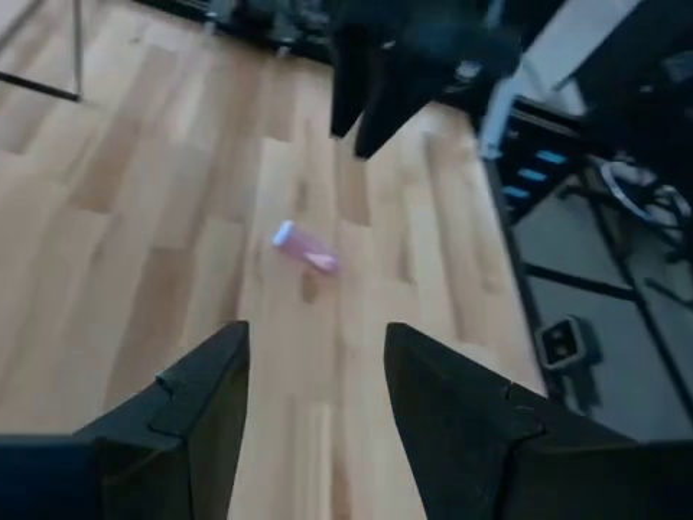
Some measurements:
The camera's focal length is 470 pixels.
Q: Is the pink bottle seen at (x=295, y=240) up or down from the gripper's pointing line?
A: Down.
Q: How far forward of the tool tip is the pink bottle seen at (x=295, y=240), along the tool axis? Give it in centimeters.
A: 35.8 cm.
